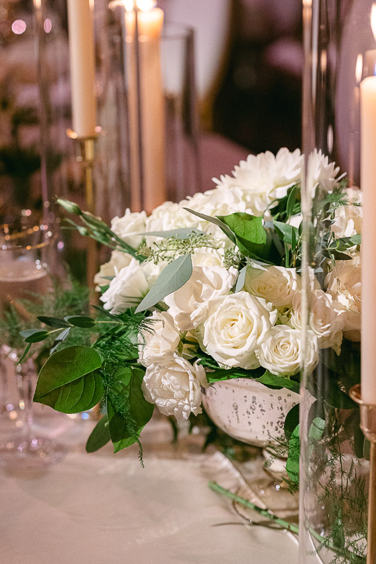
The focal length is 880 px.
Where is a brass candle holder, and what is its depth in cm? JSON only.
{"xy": [89, 198], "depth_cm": 113.1}
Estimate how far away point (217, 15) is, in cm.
131.0
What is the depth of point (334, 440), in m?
0.641
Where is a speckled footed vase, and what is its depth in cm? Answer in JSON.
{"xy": [256, 430], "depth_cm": 81.4}
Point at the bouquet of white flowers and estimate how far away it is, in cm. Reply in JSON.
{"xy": [207, 297], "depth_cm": 76.1}
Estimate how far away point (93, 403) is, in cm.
75.9
